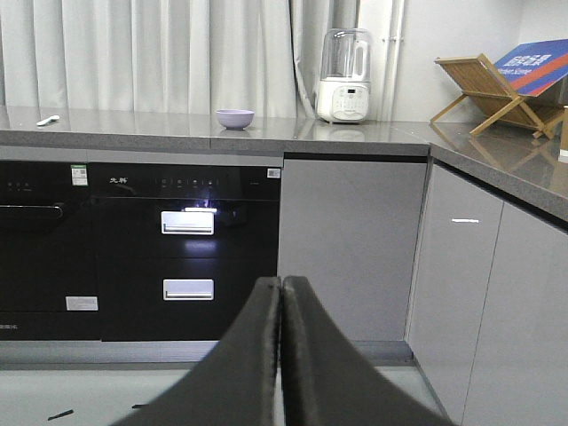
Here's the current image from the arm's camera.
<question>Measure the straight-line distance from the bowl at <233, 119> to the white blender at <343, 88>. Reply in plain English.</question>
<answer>Estimated: 0.51 m.</answer>
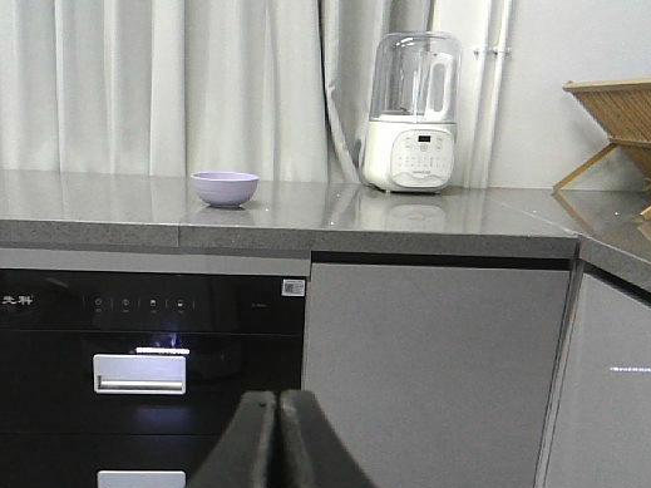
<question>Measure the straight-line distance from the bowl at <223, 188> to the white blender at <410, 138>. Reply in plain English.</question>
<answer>Estimated: 0.51 m.</answer>
